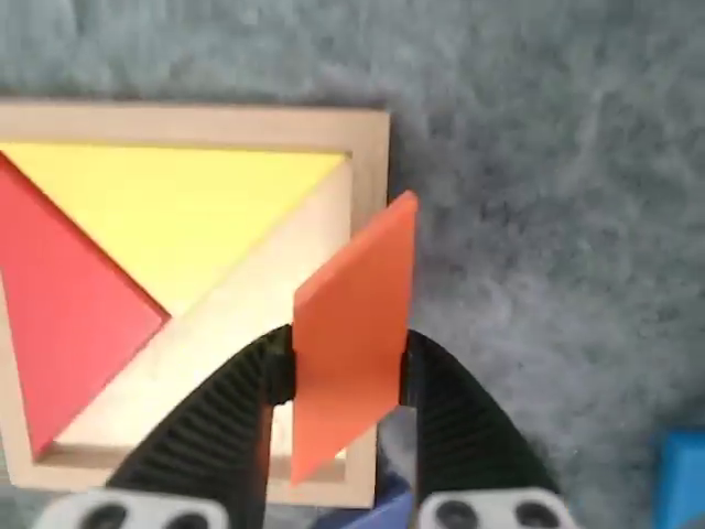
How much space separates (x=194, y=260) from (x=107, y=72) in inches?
2.28

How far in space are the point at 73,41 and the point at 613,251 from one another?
16.4 centimetres

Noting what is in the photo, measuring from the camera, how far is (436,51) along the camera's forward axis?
0.439 feet

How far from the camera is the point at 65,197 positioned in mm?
142

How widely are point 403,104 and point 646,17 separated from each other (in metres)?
0.07

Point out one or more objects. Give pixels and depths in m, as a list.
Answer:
- yellow triangle (176, 204): 0.141 m
- wooden tray (370, 144): 0.133 m

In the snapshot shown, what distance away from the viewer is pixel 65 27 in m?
0.14

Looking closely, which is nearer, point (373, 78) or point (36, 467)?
point (373, 78)

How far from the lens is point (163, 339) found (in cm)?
15.5

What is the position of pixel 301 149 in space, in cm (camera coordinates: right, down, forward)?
(-1.7, -3.1, 13.5)

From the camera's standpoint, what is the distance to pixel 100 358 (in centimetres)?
15.3

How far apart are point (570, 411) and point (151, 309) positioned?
0.433 feet

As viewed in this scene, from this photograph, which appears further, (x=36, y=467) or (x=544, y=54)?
(x=36, y=467)

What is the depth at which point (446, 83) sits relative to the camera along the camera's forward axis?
5.33 inches

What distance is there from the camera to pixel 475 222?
14.4 centimetres

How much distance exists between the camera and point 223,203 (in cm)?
14.0

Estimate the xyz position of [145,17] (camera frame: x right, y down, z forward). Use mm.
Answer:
(-59, -68, 136)
